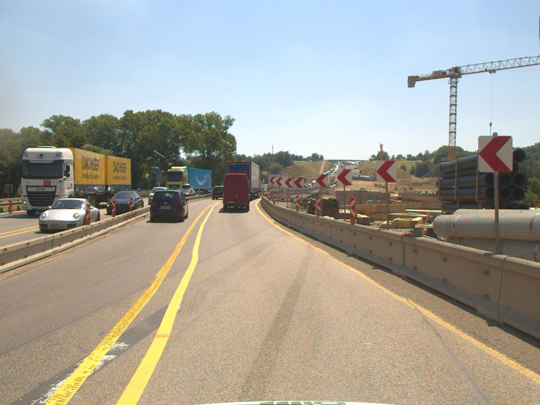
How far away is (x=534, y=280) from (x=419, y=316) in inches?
59.0

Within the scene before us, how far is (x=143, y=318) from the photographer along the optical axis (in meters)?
6.91

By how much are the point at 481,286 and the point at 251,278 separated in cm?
422

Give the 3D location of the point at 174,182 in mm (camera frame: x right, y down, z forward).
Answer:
(-12749, -2603, 72619)

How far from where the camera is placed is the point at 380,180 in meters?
13.1

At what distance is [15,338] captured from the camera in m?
5.97

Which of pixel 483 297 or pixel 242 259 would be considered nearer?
pixel 483 297

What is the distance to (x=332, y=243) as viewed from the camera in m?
17.5

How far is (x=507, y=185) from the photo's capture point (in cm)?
1535

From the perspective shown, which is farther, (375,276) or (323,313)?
(375,276)

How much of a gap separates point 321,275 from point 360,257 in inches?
130

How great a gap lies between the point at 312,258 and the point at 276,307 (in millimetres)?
6068

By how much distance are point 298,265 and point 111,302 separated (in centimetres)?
522

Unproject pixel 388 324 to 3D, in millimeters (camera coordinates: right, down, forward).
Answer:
(1467, 1441, 6738)

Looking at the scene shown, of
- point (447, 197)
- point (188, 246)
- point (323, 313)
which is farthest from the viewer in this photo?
point (447, 197)

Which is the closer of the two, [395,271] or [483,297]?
[483,297]

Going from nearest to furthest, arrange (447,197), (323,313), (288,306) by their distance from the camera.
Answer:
(323,313), (288,306), (447,197)

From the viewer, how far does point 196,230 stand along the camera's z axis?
23.7 metres

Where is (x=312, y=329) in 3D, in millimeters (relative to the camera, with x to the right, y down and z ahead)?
(501, 1426, 6444)

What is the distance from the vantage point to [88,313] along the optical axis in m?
7.29

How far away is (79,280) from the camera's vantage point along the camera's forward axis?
33.8 feet

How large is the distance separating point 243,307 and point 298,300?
976 millimetres

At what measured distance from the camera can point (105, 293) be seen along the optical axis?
348 inches
